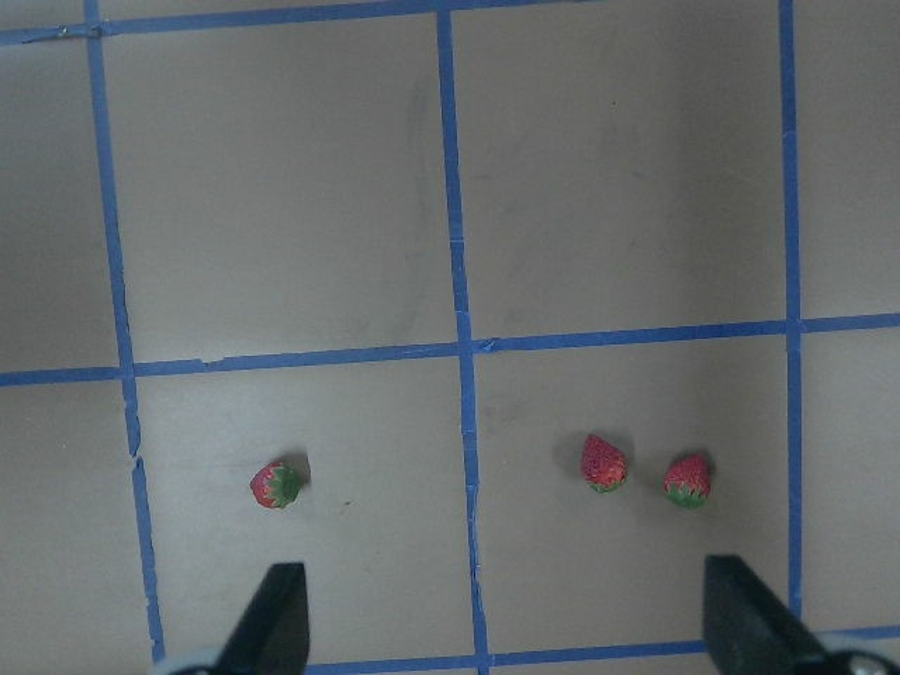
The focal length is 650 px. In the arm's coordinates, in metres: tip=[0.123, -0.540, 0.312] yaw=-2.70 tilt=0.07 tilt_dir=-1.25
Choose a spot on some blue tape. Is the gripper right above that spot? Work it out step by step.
Blue tape: pixel (785, 104)
Going straight down, the gripper lands at: (470, 404)
Gap right in the image ≈ 0.223 m
Gap up in the image ≈ 0.207 m
Image right, in the arm's axes = (cos(yaw), sin(yaw)) = (cos(-2.70), sin(-2.70)) = (-0.904, -0.427)
Image up, in the arm's axes = (-sin(yaw), cos(yaw)) = (0.427, -0.904)
Move = gap right × image right + gap up × image up = 0.223 × (-0.904, -0.427) + 0.207 × (0.427, -0.904) = (-0.113, -0.282) m
Target = tip + move = (0.123, -0.540) + (-0.113, -0.282) = (0.010, -0.822) m
Length of the move = √((-0.113)² + (-0.282)²) = 0.304 m
Lined up (within 0.02 m)? 0.304 ≥ 0.02, so no
